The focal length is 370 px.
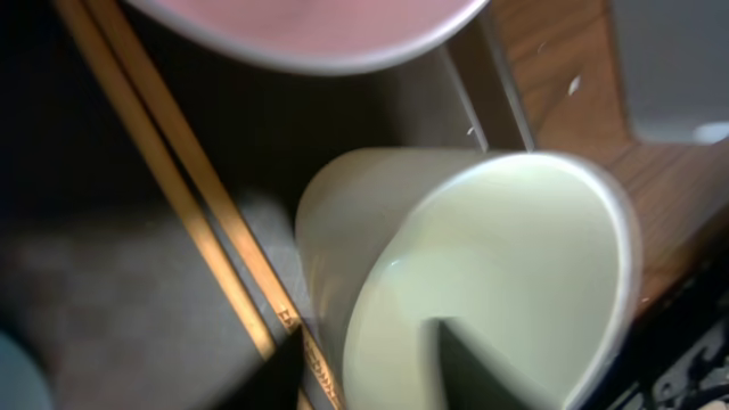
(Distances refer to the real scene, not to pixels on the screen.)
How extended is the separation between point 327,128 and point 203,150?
44mm

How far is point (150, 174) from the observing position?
120 mm

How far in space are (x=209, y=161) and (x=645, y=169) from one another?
23.8 cm

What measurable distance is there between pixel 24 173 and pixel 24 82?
2.6cm

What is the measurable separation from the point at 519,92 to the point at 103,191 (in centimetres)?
16.8

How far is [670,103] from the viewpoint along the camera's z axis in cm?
17.8

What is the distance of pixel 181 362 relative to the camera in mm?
141

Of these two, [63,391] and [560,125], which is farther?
[560,125]

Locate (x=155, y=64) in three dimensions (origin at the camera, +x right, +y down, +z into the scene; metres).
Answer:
(-0.065, -0.043, 0.112)

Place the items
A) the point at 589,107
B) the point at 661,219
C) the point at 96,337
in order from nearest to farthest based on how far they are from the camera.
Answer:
1. the point at 96,337
2. the point at 589,107
3. the point at 661,219

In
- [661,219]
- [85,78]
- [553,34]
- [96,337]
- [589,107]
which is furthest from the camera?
[661,219]

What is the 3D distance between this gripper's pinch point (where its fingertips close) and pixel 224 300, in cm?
7.0

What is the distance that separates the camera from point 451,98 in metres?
0.154

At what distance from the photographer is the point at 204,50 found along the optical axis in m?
0.116

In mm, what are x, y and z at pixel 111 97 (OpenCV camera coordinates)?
(-77, -32, 110)

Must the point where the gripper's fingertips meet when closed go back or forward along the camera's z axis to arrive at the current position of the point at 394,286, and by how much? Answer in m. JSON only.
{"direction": "forward", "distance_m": 0.050}

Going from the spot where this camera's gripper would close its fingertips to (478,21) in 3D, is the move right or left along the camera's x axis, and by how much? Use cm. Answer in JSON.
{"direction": "right", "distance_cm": 4.6}

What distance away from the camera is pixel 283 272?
0.147m

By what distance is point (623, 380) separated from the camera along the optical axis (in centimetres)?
25.6

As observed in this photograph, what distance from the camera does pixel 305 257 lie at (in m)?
0.135

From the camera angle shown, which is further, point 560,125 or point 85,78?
point 560,125

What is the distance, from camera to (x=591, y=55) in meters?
0.179

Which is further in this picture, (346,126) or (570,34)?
(570,34)

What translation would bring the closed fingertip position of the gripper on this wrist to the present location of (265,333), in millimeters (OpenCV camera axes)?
(-40, 18, 54)

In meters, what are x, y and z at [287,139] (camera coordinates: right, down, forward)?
(-0.029, -0.024, 0.133)

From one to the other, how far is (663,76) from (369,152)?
0.488 ft

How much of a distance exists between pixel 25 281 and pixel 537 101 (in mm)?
209
